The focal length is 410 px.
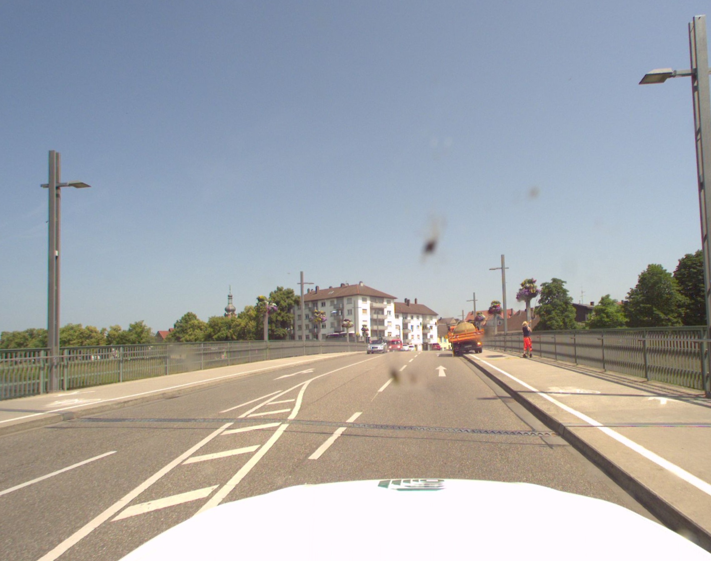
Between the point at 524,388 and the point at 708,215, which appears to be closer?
the point at 708,215

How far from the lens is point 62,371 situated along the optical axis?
13.0 m

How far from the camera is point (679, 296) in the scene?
2531 inches

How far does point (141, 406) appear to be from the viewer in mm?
10671

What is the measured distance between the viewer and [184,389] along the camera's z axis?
12929 mm

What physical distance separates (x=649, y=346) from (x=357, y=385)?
7.85 metres

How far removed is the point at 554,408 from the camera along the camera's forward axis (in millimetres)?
6649

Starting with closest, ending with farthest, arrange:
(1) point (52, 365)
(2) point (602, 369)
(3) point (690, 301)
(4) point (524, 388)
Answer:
(4) point (524, 388) < (2) point (602, 369) < (1) point (52, 365) < (3) point (690, 301)

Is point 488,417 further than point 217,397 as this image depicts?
No

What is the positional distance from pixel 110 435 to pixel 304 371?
12314mm

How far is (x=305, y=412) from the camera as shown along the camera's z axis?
7.97 metres

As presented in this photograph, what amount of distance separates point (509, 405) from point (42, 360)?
1263 cm

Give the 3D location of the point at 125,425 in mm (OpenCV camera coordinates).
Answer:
(-4189, 2689, 7888)

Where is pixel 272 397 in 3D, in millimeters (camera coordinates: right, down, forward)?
(-2084, 3009, 10616)

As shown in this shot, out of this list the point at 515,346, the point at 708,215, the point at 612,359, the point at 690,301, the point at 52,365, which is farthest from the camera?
the point at 690,301

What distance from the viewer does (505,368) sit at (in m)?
14.6

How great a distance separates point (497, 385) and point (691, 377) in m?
4.81

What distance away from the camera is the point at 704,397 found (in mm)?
6511

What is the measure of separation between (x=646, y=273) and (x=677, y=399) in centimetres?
7740

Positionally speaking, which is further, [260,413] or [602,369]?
[602,369]

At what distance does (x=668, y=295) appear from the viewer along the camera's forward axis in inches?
2489

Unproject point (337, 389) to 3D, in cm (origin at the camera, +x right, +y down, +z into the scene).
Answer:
(-43, 302, 1124)

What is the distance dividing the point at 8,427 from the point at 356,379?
28.0 feet
